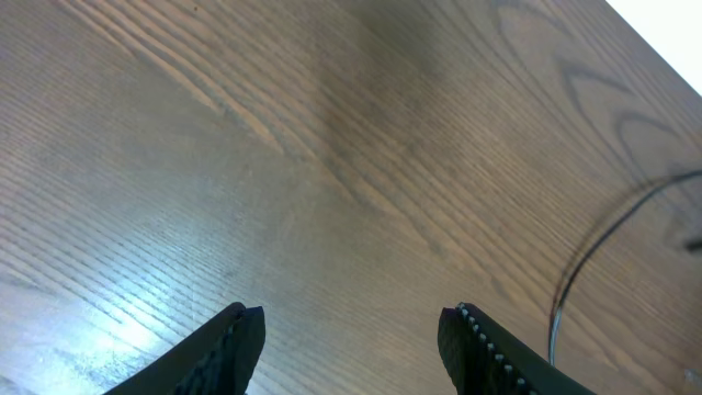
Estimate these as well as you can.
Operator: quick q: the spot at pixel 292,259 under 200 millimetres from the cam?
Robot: no
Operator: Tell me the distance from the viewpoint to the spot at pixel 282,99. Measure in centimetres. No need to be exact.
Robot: 31 centimetres
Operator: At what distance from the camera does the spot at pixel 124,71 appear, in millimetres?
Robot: 277 millimetres
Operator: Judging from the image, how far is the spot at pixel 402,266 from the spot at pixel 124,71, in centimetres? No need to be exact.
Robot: 29 centimetres
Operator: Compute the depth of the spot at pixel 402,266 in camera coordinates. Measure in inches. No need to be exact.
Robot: 13 inches
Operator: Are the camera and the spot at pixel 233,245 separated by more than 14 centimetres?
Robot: yes
